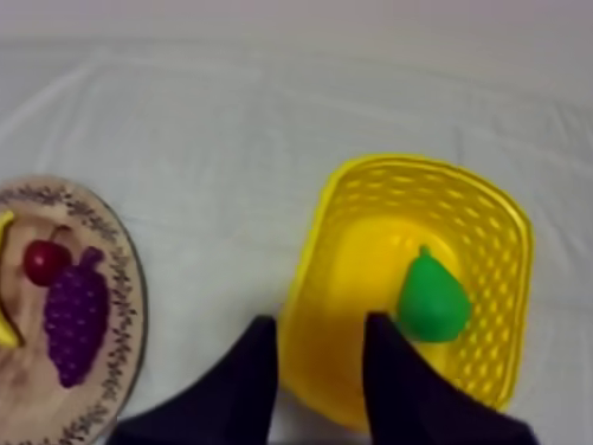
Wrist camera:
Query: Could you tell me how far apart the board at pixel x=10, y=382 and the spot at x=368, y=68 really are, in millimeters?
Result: Around 525 mm.
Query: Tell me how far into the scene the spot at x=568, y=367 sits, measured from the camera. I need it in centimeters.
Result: I'd say 38.9 cm.
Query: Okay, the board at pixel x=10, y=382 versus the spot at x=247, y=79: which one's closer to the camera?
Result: The nearer one is the board at pixel x=10, y=382.
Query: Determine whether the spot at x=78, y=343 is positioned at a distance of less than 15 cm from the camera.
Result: no
